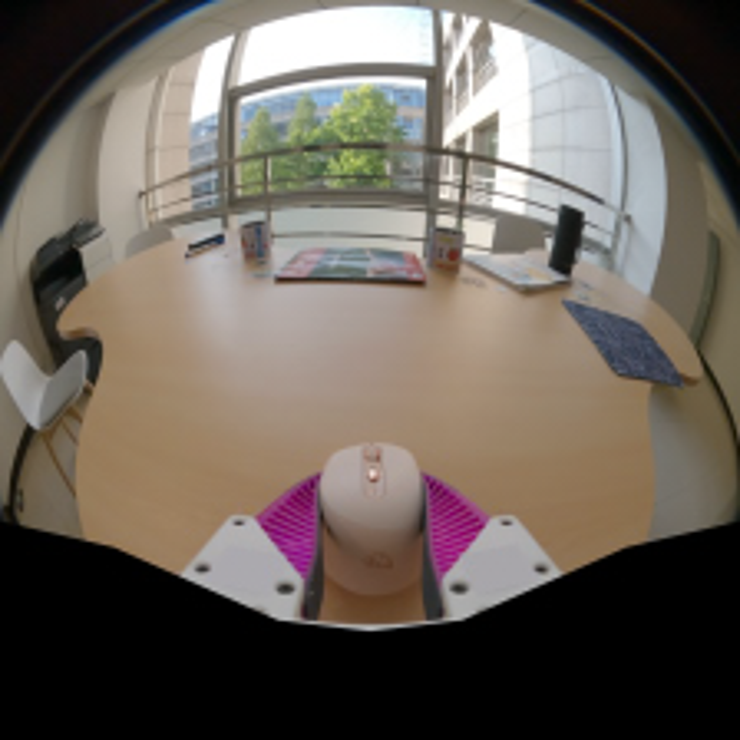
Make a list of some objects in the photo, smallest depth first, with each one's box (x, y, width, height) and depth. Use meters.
- printed mug: [429, 228, 37, 43]; 0.520 m
- colourful book: [274, 248, 152, 36]; 0.559 m
- white magazine: [462, 254, 110, 37]; 0.577 m
- printed mug: [241, 221, 30, 40]; 0.590 m
- black rectangular speaker: [548, 205, 37, 69]; 0.625 m
- white chair: [126, 225, 46, 33]; 1.203 m
- white chair: [492, 215, 53, 39]; 1.257 m

